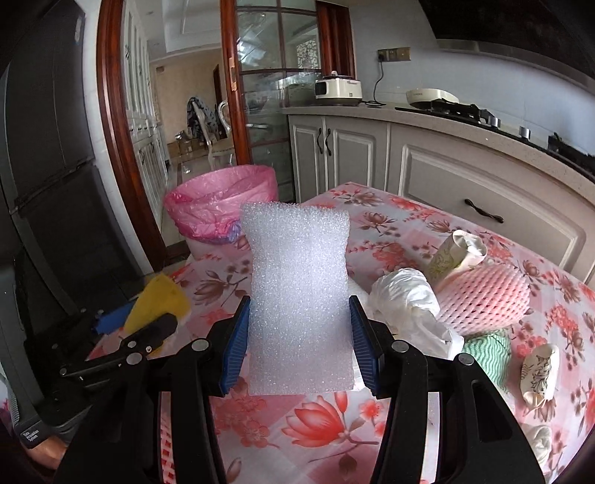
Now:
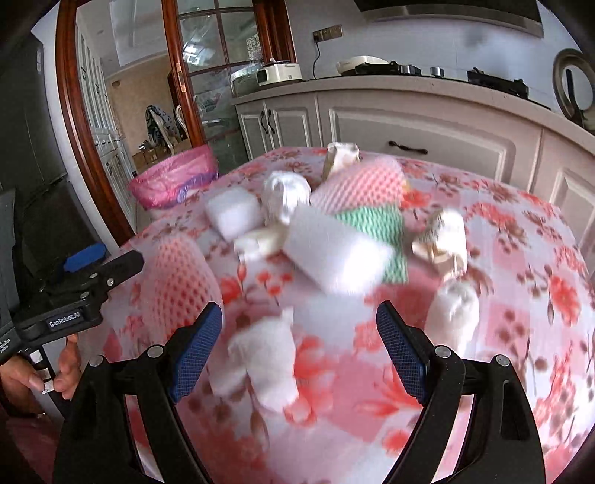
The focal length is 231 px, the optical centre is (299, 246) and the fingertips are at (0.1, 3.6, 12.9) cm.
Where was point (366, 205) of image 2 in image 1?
[490, 328]
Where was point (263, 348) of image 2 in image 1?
out of view
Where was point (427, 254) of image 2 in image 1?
[532, 400]
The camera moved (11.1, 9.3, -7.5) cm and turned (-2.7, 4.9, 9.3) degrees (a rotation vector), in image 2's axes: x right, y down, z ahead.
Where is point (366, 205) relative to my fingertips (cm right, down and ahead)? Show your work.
Match in image 1: (490, 328)
Lens distortion: too large to triangulate
Depth ~ 25.2 cm
Right of the camera ~ 7.6 cm
Down from the camera ~ -4.6 cm
Offset = (right, down, depth) - fingertips = (7.6, -4.6, 25.2) - (0.1, 3.6, 12.9) = (7.5, -8.2, 12.3) cm
Would the fingertips close on that exact spot? no
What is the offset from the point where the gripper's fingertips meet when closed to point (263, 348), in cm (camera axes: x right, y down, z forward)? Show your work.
Match in image 1: out of view, so can't triangulate
Depth ~ 14.3 cm
Right of the camera ~ -2.4 cm
Down from the camera ~ 6.9 cm
Offset = (right, down, depth) - fingertips = (-2.4, 6.9, 14.3) - (0.1, 3.6, 12.9) = (-2.5, 3.3, 1.4) cm
Would the fingertips close on that exact spot? no
